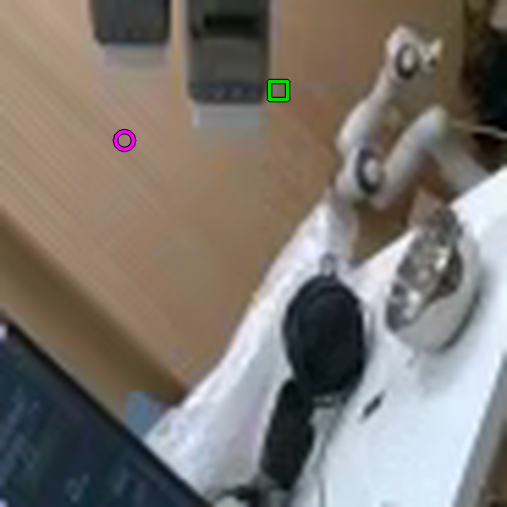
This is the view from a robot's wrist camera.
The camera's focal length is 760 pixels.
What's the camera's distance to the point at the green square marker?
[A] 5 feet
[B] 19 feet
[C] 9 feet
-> C
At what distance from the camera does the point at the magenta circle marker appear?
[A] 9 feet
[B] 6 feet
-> A
